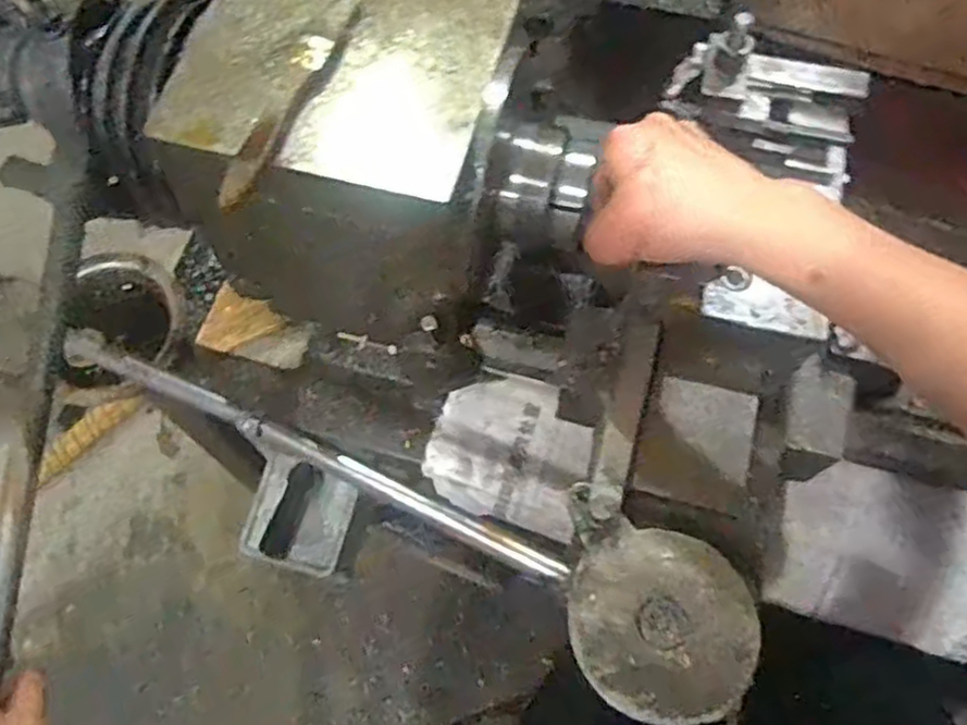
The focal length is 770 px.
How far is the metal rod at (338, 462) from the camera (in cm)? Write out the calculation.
Edge pixels: (68, 340), (568, 577)
Actual size ≈ 36.1 cm
Apparent size = √((568 - 68)² + (577 - 340)²) = 553 px
Depth = focal length · actual size / apparent size = 770 · 36.1 / 553 = 50.3 cm
